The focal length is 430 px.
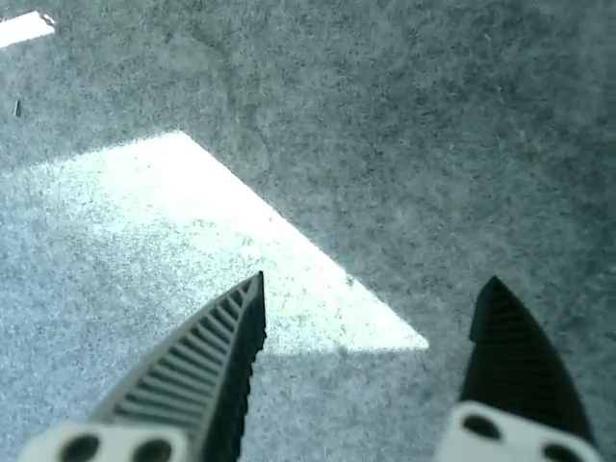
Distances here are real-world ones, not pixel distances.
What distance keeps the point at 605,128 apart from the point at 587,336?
0.315ft

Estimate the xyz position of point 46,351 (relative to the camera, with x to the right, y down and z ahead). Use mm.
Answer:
(-161, 73, 270)

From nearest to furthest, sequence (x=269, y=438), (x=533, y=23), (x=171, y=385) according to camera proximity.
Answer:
1. (x=171, y=385)
2. (x=533, y=23)
3. (x=269, y=438)

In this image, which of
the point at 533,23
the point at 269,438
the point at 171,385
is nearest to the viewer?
the point at 171,385

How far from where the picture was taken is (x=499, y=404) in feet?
0.26

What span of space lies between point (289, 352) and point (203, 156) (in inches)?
4.50

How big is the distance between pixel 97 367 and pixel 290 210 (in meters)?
0.15

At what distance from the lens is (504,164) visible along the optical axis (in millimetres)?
203

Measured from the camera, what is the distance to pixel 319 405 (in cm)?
23.4

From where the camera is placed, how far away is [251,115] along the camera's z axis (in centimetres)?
22.4

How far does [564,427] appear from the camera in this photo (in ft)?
0.24

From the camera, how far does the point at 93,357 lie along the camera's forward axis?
263mm

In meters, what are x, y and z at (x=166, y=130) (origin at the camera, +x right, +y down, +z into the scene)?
(-0.076, -0.056, 0.235)

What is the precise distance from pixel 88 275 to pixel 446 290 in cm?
20.1

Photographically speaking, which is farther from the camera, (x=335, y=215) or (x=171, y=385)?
(x=335, y=215)

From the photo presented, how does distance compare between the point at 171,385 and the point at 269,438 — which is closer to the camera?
the point at 171,385

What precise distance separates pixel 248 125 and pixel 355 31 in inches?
2.73

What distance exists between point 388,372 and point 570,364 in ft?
0.28

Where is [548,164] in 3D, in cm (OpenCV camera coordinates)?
(11.0, -3.2, 20.0)

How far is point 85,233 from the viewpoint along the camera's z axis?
253 mm

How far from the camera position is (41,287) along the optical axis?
26.4cm

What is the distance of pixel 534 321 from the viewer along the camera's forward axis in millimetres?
103
